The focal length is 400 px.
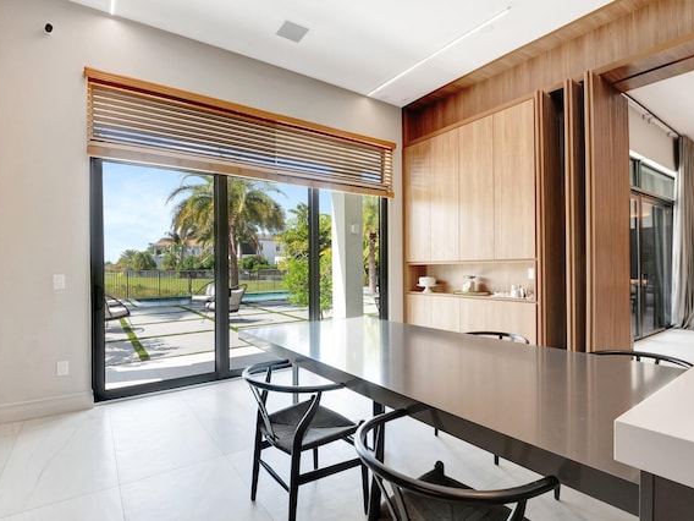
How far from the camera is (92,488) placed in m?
2.14

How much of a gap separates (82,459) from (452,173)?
173 inches

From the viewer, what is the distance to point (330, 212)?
16.4 ft

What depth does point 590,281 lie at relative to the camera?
3691mm

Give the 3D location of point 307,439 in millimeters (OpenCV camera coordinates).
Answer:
(-183, 816, 1804)

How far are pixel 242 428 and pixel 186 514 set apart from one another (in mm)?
987

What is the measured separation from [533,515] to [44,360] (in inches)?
139

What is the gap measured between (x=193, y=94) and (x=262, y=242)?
5.27ft

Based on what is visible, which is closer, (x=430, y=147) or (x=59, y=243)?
(x=59, y=243)

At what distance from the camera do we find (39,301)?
10.1 ft

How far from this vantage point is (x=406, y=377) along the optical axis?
1.58 metres

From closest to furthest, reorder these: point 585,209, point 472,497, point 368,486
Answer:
point 472,497, point 368,486, point 585,209

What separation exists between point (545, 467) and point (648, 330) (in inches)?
282

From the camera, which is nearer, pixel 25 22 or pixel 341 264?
pixel 25 22

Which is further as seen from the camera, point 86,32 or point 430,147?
point 430,147

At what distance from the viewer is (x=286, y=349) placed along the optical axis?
6.96ft

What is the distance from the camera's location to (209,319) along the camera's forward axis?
160 inches

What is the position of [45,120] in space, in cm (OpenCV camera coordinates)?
(-243, -113, 313)

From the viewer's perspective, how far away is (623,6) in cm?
335

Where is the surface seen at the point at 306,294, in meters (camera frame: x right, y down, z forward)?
(-0.50, 0.40, 4.73)

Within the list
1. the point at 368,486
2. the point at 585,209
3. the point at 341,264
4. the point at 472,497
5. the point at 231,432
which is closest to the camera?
the point at 472,497

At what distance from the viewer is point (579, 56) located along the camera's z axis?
3793 mm

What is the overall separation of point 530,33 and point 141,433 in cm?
469
